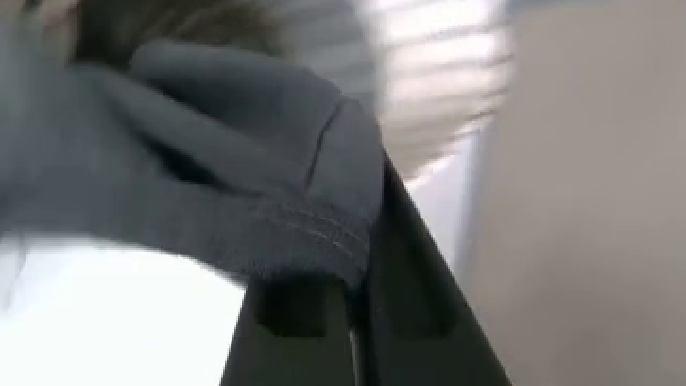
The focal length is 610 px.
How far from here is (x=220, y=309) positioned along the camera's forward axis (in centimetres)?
91.9

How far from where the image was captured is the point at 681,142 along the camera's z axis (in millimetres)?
1034

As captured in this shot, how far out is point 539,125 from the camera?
1.204 m

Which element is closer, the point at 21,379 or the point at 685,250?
the point at 21,379

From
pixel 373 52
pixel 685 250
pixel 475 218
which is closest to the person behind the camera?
pixel 373 52

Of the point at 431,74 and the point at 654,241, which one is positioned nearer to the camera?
the point at 431,74

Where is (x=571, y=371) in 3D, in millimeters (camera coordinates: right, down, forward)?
(367, 289, 1050)

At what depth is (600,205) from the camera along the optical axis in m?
1.090

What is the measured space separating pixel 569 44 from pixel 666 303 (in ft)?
1.674

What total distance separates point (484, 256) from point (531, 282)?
0.108 m

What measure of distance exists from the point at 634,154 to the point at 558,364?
1.226ft

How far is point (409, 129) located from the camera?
2.099ft

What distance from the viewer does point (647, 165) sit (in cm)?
105.9

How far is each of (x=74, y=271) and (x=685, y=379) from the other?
34.63 inches

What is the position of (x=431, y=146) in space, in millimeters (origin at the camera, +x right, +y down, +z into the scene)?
(80, -44, 582)

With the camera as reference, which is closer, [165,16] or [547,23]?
[165,16]

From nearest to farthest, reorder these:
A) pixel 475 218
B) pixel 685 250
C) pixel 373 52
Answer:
pixel 373 52 < pixel 685 250 < pixel 475 218

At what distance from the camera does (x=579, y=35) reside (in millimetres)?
1205

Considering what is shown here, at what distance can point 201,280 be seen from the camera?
0.903 metres

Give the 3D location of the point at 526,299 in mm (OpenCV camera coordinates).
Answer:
(320, 188, 1134)

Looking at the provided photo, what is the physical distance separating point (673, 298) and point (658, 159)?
223 millimetres

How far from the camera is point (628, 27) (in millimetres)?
1146
